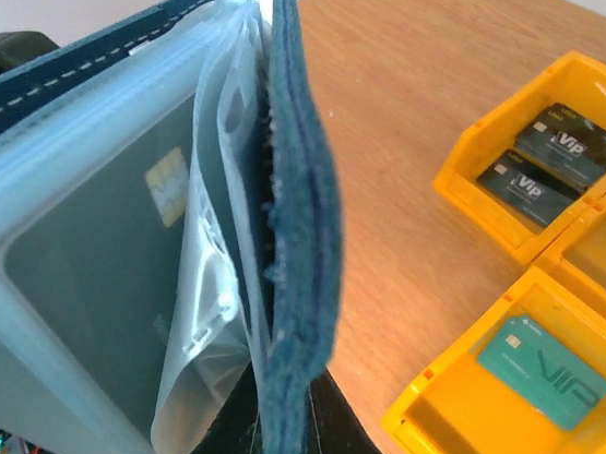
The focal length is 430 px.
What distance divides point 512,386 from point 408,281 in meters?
0.130

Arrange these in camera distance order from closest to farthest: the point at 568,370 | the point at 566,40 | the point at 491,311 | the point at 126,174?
1. the point at 126,174
2. the point at 491,311
3. the point at 568,370
4. the point at 566,40

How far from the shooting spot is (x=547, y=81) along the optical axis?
0.422 m

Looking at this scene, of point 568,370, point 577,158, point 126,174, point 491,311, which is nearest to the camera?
point 126,174

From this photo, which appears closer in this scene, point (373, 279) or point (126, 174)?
point (126, 174)

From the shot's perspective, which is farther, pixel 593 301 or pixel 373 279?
pixel 373 279

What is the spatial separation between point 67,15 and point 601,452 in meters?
0.684

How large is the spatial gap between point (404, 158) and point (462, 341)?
23.5cm

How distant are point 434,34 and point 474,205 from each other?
27.3 cm

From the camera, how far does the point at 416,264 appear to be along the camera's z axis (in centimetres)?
44.9

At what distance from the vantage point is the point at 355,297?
44.8 cm

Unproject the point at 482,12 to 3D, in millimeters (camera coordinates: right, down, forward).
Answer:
(233, -280, 567)

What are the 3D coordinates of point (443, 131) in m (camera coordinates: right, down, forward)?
(0.164, -0.111, 0.507)

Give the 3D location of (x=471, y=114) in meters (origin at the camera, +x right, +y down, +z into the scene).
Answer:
(0.196, -0.132, 0.509)

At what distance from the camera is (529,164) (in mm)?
463

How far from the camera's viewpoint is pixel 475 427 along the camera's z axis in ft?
1.235

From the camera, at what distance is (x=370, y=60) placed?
57.4 cm

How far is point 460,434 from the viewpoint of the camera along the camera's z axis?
0.376 metres

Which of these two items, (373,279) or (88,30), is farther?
(88,30)

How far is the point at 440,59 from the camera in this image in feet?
1.806

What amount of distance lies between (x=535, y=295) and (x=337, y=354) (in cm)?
18.5

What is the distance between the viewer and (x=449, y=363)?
0.333m

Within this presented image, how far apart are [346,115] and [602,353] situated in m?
0.361
